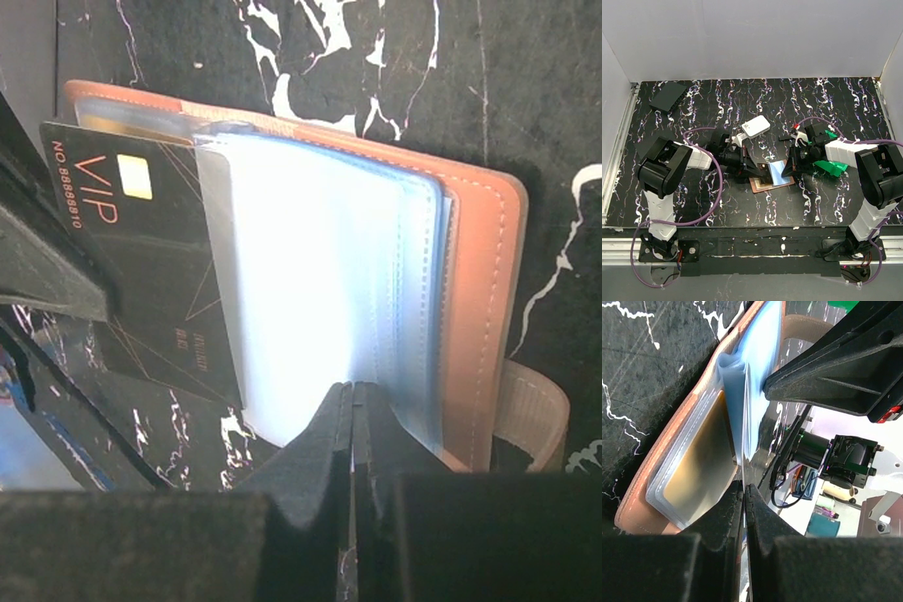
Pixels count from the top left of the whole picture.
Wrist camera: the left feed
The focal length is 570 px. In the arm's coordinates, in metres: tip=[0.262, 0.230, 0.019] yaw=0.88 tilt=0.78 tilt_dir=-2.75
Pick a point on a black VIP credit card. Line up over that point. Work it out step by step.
Black VIP credit card: pixel (140, 262)
Going straight down, the gripper lands at: (377, 376)
Gap right in the image ≈ -0.065 m
Gap up in the image ≈ 0.024 m
Image right, in the arm's axes = (cos(yaw), sin(yaw)) = (cos(0.88), sin(0.88)) = (0.637, 0.771)
Image up, in the arm's axes = (-sin(yaw), cos(yaw)) = (-0.771, 0.637)
Move = gap right · image right + gap up · image up = -0.065 · (0.637, 0.771) + 0.024 · (-0.771, 0.637) = (-0.060, -0.035) m
Target = tip + move = (0.262, 0.230) + (-0.060, -0.035) = (0.202, 0.195) m
Length of the move = √((-0.060)² + (-0.035)²) = 0.069 m
Lined up to begin with (within 0.02 m)? 0.069 ≥ 0.02, so no
